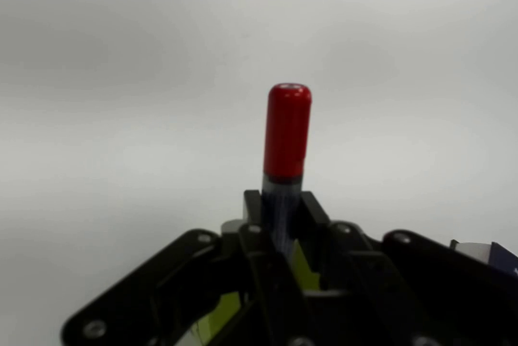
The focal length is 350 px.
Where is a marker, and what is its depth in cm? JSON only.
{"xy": [288, 109], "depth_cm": 13.8}
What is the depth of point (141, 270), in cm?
10.3
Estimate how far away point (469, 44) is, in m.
0.441
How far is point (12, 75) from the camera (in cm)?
25.1
